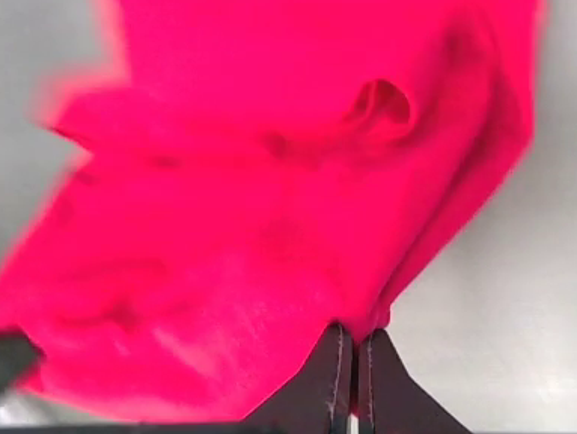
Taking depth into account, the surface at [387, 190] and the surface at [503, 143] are 6.1 cm apart.
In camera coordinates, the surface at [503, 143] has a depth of 22.0 cm.
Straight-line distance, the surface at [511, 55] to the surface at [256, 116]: 9.7 cm.
